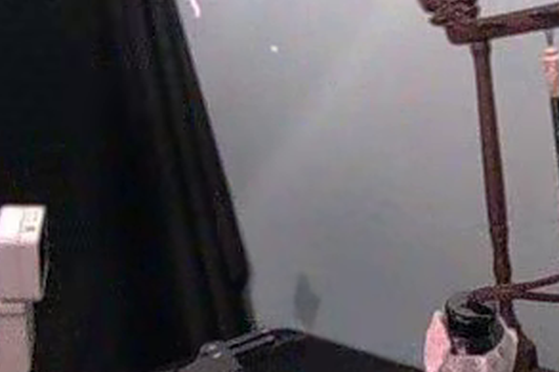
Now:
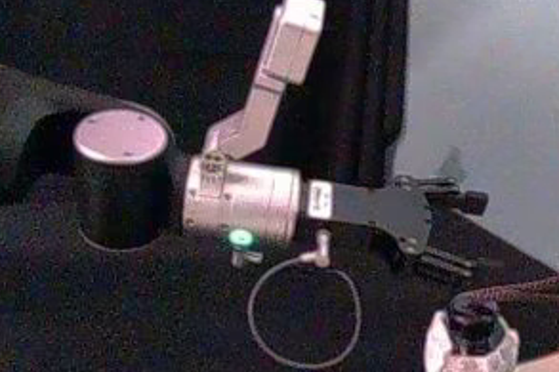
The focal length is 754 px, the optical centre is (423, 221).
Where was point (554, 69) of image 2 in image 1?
[361, 176]
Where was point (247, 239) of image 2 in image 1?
out of view
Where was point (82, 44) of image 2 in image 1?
out of view
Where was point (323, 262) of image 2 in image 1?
out of view
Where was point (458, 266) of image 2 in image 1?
out of view
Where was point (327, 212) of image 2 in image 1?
out of view
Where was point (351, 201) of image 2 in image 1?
out of view
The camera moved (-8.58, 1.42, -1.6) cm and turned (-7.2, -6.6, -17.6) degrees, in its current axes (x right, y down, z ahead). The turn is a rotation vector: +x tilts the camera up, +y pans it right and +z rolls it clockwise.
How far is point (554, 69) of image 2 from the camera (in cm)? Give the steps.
In image 1: (361, 176)
Lens distortion: small
Corrected for the turn = (361, 176) rotated by (7.2, 6.6, 17.6) degrees = (478, 78)
Disparity in x = 478 - 554 = -76 px
Pixels from centre = 478 - 423 = 55 px
Depth = (focal length * move right - pixels from centre * move ahead) / disparity = (754 * (-8.58) - 55 * (-1.6)) / (-76) = (-6469.32 - (-88)) / (-76) = -6381.32 / (-76) = 84.0 cm
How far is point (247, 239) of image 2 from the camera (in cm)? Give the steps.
In image 1: out of view, so can't triangulate
Depth ≈ 52.3 cm
